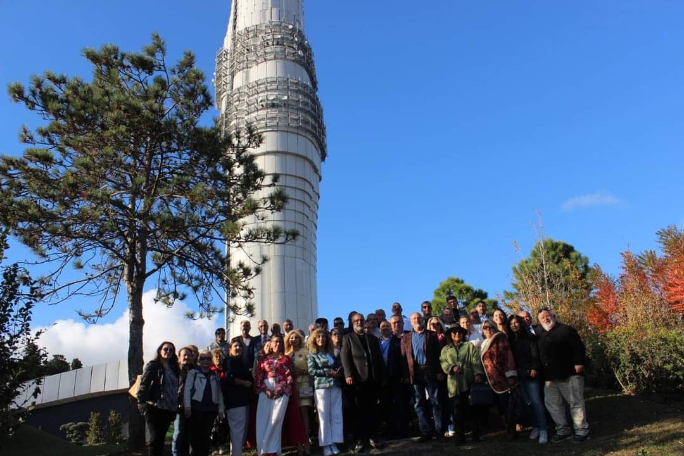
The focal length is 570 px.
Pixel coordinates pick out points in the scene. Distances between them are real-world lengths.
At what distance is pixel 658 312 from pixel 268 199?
12.7 m

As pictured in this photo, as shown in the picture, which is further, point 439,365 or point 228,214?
point 228,214

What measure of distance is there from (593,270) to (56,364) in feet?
94.5

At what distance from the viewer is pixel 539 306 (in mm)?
15836

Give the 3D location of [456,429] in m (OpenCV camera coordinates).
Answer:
(1.55, 2.72, 7.67)

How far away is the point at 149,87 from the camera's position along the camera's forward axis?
1045 cm

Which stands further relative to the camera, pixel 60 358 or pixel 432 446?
pixel 60 358

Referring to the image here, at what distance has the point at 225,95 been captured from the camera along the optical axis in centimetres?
2133

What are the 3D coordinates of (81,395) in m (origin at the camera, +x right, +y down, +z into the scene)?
(-9.53, 6.12, 20.75)

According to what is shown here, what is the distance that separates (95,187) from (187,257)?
2.05m

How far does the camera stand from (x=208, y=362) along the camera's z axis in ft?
26.0

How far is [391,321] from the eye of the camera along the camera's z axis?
8711 millimetres

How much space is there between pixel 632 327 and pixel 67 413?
755 inches

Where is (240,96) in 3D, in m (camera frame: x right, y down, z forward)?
(-3.65, -4.74, 20.48)

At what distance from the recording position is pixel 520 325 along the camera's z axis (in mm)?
8062

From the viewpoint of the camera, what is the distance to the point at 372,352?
26.3ft

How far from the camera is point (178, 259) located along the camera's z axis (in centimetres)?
1098

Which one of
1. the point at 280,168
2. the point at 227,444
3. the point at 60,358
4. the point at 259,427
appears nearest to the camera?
the point at 259,427

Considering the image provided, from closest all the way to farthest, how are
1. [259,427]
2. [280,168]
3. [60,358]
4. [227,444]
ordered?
[259,427] → [227,444] → [280,168] → [60,358]

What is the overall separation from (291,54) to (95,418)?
14.2 metres

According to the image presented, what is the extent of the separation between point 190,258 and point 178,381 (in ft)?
12.4

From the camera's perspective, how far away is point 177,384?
7.33 metres
